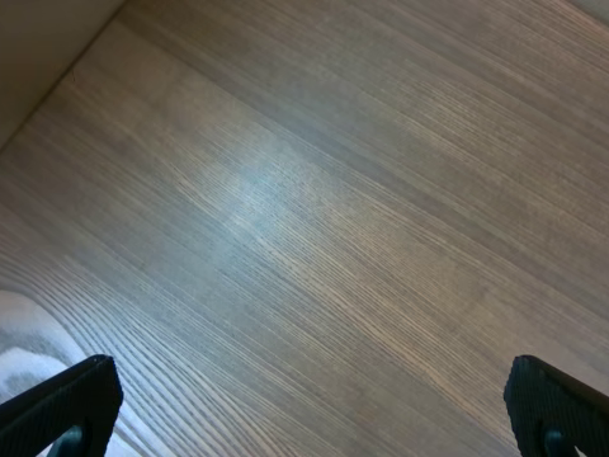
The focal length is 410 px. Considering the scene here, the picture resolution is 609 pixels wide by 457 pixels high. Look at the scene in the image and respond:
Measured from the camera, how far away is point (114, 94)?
1.423 ft

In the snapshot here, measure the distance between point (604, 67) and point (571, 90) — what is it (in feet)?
0.133

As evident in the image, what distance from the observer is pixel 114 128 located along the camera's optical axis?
42.8 centimetres

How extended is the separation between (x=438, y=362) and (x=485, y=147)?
0.207 m

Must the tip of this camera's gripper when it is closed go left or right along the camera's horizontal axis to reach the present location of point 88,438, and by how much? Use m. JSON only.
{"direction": "left", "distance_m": 0.046}

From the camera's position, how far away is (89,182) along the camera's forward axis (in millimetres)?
421

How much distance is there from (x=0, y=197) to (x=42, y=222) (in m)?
0.055

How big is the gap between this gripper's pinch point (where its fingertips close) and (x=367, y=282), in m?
0.293

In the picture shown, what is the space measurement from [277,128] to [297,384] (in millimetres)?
245

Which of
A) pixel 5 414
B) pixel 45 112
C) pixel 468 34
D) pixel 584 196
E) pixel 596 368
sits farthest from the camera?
pixel 45 112

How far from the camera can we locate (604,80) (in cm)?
38.9

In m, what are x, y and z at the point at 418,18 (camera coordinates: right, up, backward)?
(0.116, 0.215, -0.416)

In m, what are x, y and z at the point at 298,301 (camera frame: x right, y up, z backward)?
(-0.005, -0.068, -0.385)

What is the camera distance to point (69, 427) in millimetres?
78

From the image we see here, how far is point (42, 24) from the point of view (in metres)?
0.390

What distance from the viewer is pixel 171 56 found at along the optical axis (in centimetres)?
43.5

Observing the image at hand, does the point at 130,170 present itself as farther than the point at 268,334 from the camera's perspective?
Yes

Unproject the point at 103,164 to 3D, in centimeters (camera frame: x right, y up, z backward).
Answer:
(-20.4, 6.5, -42.3)

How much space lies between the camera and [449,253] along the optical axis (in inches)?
14.92

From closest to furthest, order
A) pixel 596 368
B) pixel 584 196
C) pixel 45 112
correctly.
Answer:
pixel 596 368 < pixel 584 196 < pixel 45 112

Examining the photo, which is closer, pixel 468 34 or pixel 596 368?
pixel 596 368

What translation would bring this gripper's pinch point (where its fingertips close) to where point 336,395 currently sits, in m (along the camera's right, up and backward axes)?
(0.028, -0.116, -0.274)

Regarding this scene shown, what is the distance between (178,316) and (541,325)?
33.4 centimetres

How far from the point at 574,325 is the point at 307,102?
1.067 ft

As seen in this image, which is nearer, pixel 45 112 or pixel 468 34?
pixel 468 34

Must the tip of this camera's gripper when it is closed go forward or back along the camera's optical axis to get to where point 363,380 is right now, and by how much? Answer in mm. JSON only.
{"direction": "forward", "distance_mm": 274}

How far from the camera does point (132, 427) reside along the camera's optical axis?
38.1 cm
